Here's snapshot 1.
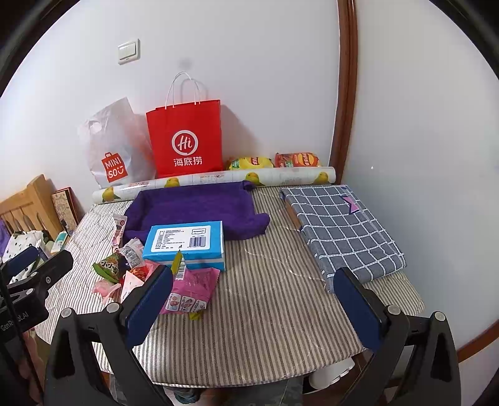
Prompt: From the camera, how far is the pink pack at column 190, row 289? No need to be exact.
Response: Approximately 0.26 m.

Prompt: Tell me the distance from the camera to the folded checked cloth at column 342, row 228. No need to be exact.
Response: Approximately 0.43 m.

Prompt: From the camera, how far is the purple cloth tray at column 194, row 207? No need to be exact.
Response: Approximately 0.52 m.

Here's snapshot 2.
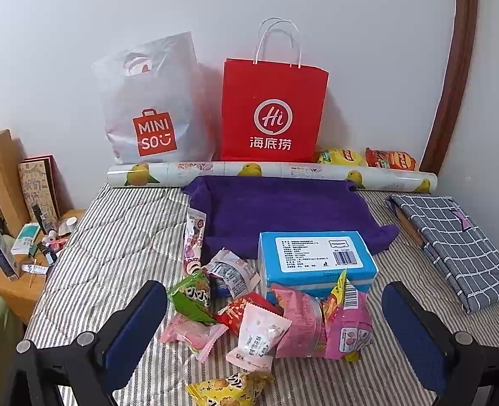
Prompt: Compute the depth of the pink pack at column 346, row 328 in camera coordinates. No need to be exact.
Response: Approximately 0.24 m.

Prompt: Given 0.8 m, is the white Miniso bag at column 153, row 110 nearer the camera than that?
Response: Yes.

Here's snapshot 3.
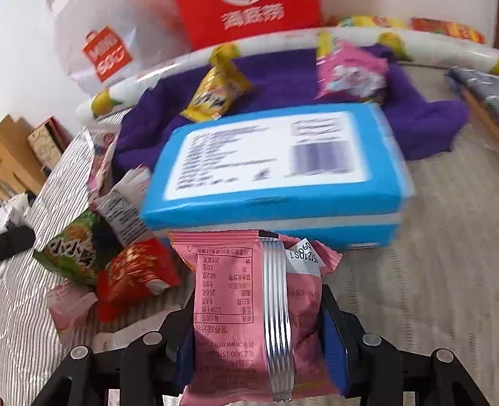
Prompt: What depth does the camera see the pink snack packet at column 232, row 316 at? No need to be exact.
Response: Approximately 0.07 m.

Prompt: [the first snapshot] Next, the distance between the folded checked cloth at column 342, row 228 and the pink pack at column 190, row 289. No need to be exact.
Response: Approximately 0.36 m.

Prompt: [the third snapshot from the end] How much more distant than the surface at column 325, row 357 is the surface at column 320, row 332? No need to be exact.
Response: Approximately 0.04 m.

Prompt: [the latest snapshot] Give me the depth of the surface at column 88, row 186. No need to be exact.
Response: Approximately 0.22 m.

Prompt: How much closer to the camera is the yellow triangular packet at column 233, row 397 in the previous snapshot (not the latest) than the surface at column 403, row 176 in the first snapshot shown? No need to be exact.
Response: 0.25 m.

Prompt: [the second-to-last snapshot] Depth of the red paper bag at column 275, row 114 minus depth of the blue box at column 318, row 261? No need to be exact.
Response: Approximately 0.22 m.

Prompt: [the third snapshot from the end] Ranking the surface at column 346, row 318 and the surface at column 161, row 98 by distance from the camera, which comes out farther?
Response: The surface at column 161, row 98.

